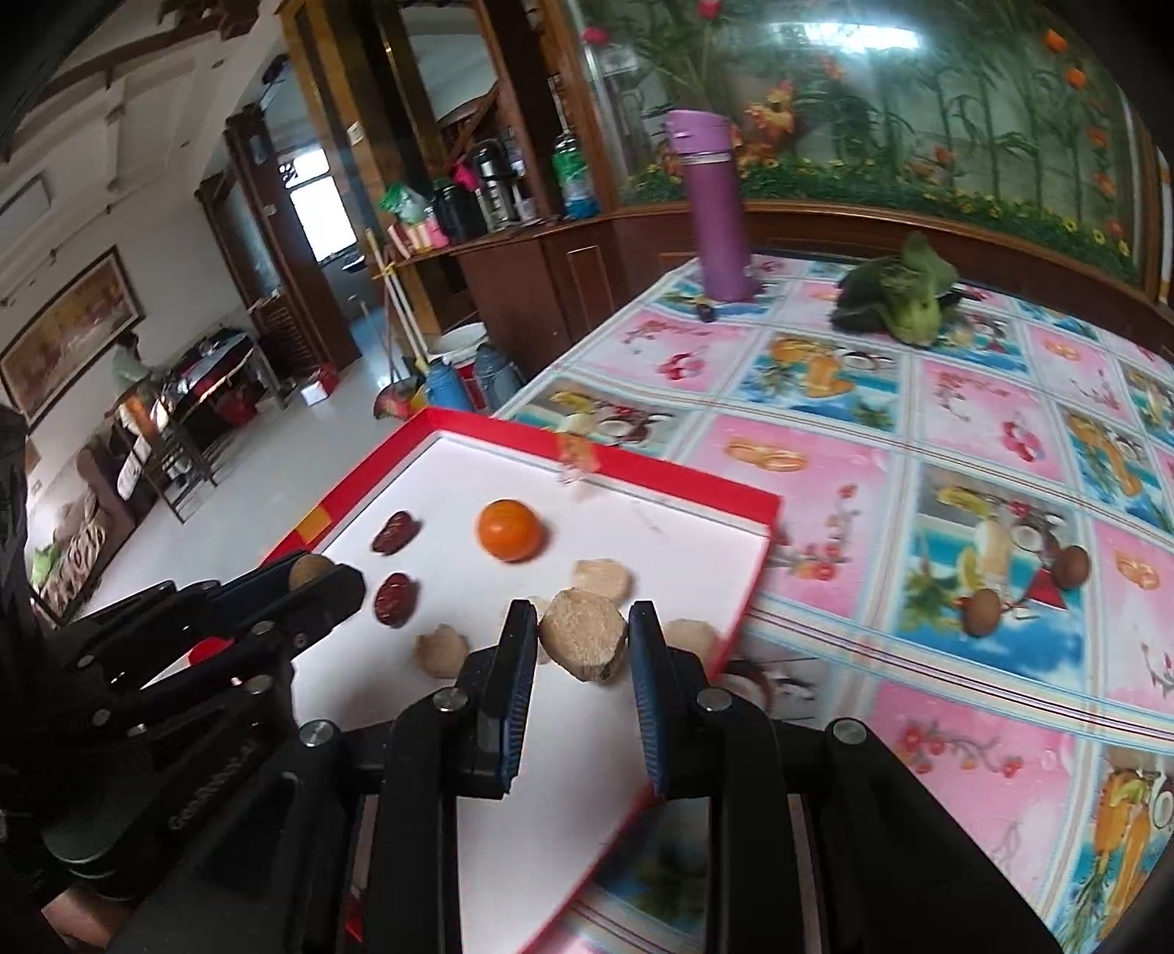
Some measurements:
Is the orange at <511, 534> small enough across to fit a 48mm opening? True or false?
true

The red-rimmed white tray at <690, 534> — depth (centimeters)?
approx. 23.1cm

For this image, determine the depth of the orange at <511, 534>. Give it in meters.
approx. 0.224m

